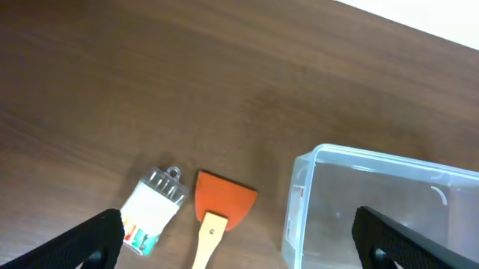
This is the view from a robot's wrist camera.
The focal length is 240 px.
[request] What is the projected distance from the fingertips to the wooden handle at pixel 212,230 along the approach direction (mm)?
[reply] Something like 187 mm.
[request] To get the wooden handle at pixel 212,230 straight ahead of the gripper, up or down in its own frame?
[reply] Shift down.
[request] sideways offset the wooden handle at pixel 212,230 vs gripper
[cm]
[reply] 4.1 cm left or so.
